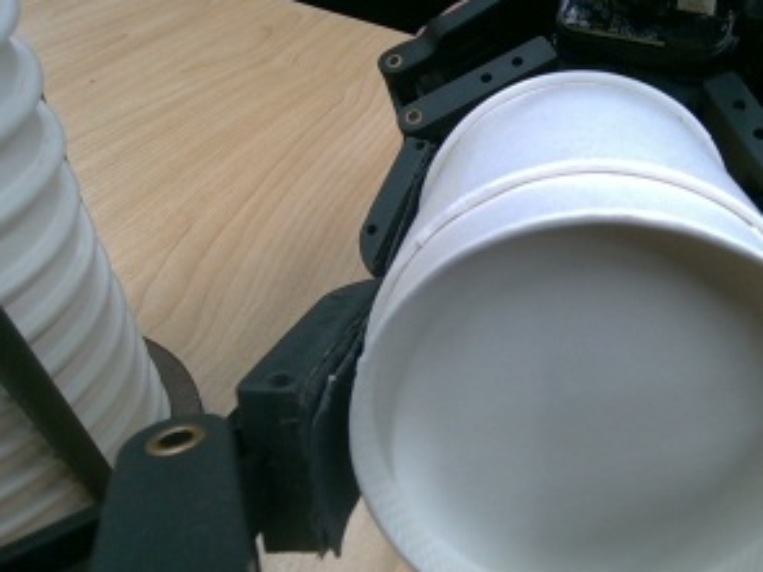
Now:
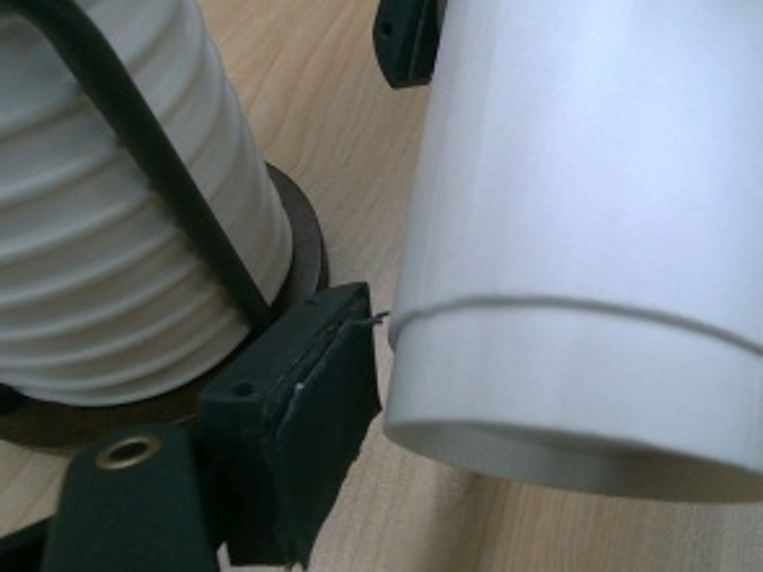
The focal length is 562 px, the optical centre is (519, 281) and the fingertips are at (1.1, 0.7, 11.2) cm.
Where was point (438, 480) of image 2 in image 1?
out of view
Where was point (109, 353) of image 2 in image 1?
out of view
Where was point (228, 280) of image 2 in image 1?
[68, 453]
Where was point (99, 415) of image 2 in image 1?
out of view
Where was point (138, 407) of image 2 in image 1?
out of view
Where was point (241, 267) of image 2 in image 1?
[85, 436]
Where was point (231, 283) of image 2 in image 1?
[71, 456]
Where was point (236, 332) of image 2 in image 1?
[72, 505]
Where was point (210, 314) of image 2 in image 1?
[40, 490]
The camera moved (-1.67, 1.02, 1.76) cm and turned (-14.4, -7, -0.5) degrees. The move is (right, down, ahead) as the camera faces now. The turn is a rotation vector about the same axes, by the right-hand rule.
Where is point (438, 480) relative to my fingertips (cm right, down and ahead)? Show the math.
Match in image 1: out of view, so can't triangulate
Depth by eye ≈ 15.5 cm
Right of the camera = (x − centre x) × depth ÷ focal length = (438 − 519) × 15.5 ÷ 562 = -2.2 cm
Down from the camera = (y − centre y) × depth ÷ focal length = (480 − 281) × 15.5 ÷ 562 = 5.5 cm
Offset = (right, down, depth) − fingertips = (-2.2, 5.5, 15.5) − (1.1, 0.7, 11.2) = (-3.3, 4.8, 4.3) cm
Would the fingertips close on that exact spot? no
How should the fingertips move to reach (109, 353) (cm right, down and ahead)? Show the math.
Match in image 1: out of view, so can't triangulate
Depth by eye ≈ 12.6 cm
Right of the camera = (x − centre x) × depth ÷ focal length = (109 − 519) × 12.6 ÷ 562 = -9.2 cm
Down from the camera = (y − centre y) × depth ÷ focal length = (353 − 281) × 12.6 ÷ 562 = 1.6 cm
Offset = (right, down, depth) − fingertips = (-9.2, 1.6, 12.6) − (1.1, 0.7, 11.2) = (-10.3, 0.9, 1.4) cm
Would the fingertips close on that exact spot? no
